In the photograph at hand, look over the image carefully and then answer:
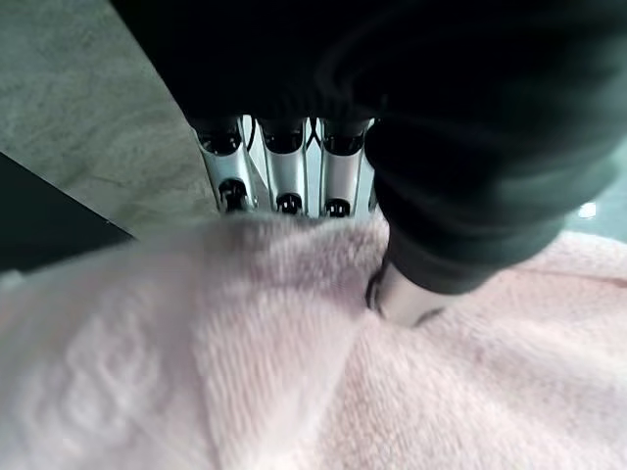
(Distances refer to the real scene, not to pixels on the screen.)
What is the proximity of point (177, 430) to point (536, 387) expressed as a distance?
130mm

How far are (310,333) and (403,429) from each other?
4.4cm

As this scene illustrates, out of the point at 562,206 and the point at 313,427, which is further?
the point at 313,427

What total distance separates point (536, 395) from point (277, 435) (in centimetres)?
9.8

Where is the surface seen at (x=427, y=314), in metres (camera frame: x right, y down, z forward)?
(0.032, 0.018, 0.092)

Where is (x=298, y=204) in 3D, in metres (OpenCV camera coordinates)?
(-0.009, -0.021, 0.127)

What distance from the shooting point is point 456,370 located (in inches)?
4.55

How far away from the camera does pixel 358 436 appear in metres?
0.104

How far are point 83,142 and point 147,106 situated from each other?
47mm

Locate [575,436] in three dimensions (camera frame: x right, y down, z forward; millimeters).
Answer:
(98, 70, 119)

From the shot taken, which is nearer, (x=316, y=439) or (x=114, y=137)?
(x=316, y=439)

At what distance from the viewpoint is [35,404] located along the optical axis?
0.105 metres

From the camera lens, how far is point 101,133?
0.165m

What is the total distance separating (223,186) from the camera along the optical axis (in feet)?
0.357

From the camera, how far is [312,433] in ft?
0.342

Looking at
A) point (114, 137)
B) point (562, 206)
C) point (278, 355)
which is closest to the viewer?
point (562, 206)

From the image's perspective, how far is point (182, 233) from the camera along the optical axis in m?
0.122

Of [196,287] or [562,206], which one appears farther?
[196,287]

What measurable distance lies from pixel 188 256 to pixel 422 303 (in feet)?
0.281

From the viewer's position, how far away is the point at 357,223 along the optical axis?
10.8cm

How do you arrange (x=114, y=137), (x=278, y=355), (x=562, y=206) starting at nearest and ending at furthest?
(x=562, y=206)
(x=278, y=355)
(x=114, y=137)

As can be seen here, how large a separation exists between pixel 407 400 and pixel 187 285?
0.088m

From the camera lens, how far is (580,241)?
127 millimetres
